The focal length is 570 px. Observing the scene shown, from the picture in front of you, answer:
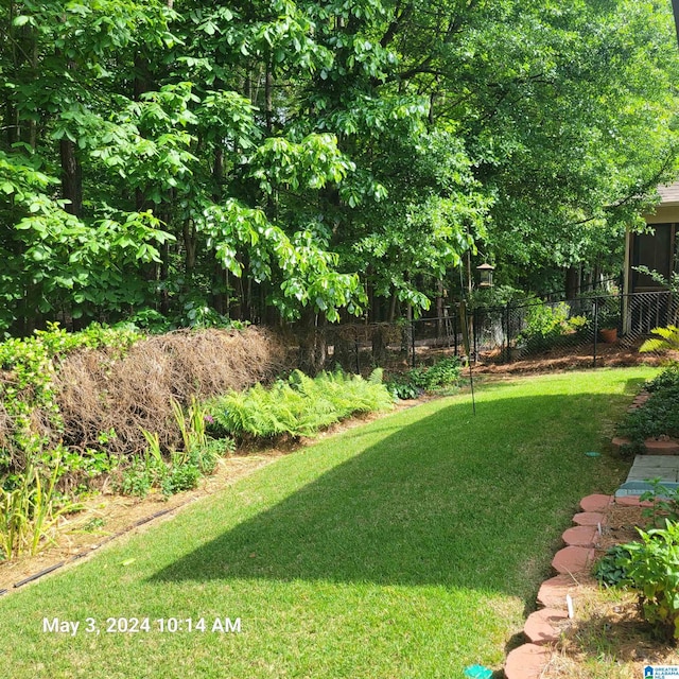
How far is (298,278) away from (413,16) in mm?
6846

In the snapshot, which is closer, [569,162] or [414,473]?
[414,473]

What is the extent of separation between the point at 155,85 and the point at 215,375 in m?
4.91

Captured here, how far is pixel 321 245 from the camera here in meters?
9.05

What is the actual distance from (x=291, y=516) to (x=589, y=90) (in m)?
10.2

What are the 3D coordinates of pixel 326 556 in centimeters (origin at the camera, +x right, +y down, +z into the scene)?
(-9, 148, 385)

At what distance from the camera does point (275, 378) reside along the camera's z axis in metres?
9.12

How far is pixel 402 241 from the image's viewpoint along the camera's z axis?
380 inches

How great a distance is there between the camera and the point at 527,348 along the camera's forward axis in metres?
13.5

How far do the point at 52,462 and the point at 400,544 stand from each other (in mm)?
3662

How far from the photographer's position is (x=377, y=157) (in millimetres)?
10781

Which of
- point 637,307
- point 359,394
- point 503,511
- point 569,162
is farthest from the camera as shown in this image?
point 637,307

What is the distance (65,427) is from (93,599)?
2.59m

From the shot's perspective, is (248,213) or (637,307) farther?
(637,307)

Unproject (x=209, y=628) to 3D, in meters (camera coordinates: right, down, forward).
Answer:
(-0.72, 1.61, 3.15)

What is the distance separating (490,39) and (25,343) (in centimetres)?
913

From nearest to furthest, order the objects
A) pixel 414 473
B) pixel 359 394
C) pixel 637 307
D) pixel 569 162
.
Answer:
pixel 414 473, pixel 359 394, pixel 569 162, pixel 637 307

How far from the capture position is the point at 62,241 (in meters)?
6.43

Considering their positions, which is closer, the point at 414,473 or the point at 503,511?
the point at 503,511

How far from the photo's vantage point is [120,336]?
6746 millimetres

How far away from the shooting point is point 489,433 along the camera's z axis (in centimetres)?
621

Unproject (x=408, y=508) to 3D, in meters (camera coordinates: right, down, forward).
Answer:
(0.55, 1.34, 4.49)

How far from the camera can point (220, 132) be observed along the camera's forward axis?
8.16 meters
